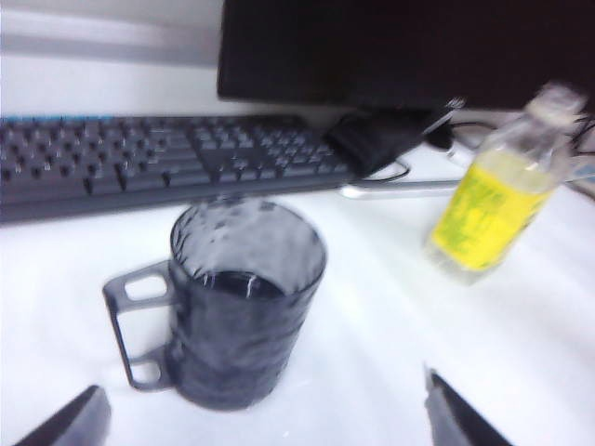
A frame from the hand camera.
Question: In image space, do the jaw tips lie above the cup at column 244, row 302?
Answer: No.

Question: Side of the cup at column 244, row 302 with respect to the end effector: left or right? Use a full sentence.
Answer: Measured against the claw, the cup at column 244, row 302 lies left.

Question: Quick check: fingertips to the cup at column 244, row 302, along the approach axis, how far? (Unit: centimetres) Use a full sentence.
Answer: In the pointing direction, the distance still to close between the jaws and the cup at column 244, row 302 is 7.4 cm.

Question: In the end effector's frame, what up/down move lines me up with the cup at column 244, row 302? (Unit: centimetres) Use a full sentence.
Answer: The gripper's vertical error to the cup at column 244, row 302, expressed in its own frame, is 3.6 cm down.

